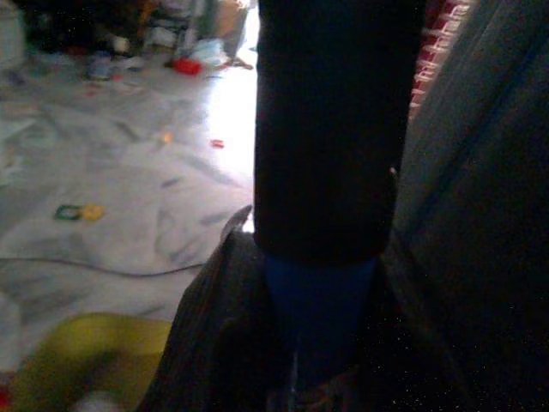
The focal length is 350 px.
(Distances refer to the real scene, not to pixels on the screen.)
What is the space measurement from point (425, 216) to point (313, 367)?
1.931 ft

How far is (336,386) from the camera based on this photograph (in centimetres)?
6.8

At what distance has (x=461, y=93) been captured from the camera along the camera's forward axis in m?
0.505

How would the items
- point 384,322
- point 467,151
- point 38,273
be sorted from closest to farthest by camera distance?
point 384,322 < point 467,151 < point 38,273

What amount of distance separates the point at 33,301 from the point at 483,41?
1.077 meters

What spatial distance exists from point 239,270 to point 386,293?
0.027 metres

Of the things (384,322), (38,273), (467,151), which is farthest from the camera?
(38,273)

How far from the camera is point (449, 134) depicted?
53.5cm

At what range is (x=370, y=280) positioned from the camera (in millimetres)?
64

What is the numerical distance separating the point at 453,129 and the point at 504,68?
99 mm

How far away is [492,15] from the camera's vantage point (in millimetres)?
451

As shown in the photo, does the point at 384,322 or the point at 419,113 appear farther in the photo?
the point at 419,113

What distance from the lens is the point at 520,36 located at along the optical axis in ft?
1.476

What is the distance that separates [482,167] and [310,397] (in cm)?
55.4

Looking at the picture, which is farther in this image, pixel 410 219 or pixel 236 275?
pixel 410 219

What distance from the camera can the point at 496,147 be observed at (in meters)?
0.504

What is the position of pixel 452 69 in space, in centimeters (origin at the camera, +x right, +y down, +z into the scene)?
(25.3, -18.6, 49.5)

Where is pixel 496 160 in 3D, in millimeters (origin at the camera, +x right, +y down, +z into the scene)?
(324, -60, 508)

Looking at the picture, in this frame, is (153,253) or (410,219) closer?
(410,219)

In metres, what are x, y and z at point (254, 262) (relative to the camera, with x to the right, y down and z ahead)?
(-0.004, 0.011, 0.066)

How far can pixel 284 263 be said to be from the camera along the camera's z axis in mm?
60

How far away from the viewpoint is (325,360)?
0.220 feet
